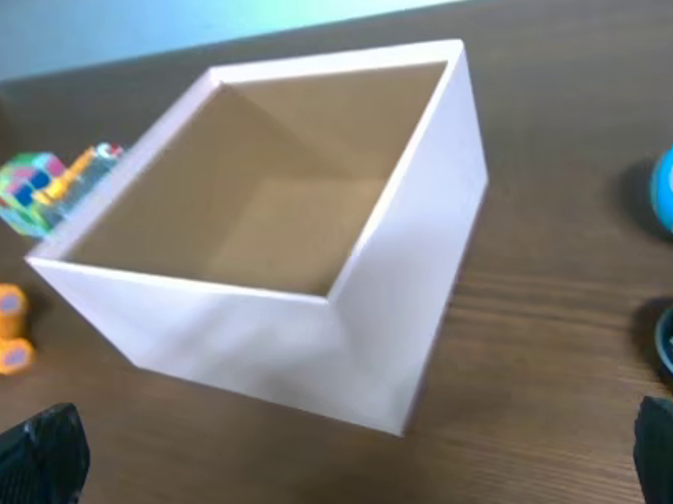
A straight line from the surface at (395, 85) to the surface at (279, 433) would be 21.4 centimetres long.
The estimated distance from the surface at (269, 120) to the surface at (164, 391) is 20.1 centimetres.
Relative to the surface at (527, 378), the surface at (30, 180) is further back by 22.4 centimetres.
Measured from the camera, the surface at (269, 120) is 39.8 centimetres away.
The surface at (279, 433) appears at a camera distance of 28.6 centimetres.
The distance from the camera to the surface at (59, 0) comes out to 78.9 centimetres.
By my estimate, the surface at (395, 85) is 33.1 centimetres from the camera.
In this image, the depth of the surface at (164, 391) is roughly 33.2 centimetres.
